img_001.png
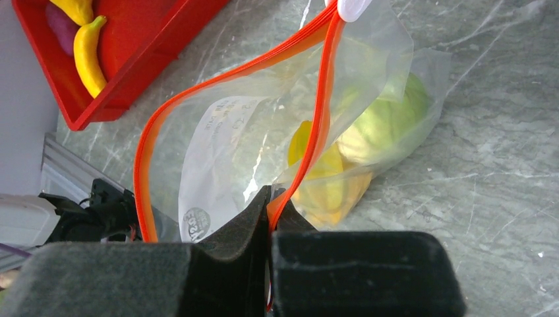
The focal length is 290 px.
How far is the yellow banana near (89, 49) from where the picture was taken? About 51.3 cm.
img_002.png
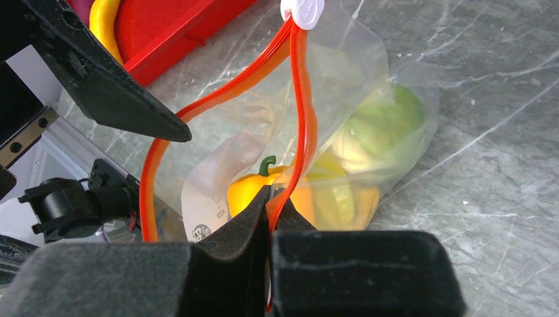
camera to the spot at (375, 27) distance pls About 33.3 cm.
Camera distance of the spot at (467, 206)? About 30.9 cm.
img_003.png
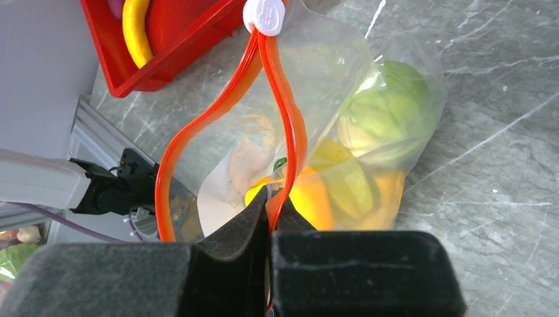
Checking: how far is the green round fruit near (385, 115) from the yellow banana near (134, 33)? About 45.4 cm.
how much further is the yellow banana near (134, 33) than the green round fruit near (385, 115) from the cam About 21.5 cm.
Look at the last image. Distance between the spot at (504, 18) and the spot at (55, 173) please About 55.1 cm.
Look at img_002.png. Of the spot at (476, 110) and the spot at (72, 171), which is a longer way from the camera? The spot at (72, 171).
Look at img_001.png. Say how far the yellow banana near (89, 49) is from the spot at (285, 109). About 39.8 cm.
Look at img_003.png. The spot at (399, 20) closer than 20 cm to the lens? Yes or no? No.
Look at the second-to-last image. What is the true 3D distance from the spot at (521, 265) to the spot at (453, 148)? About 13.7 cm.
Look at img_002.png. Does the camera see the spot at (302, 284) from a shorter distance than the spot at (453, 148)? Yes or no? Yes.
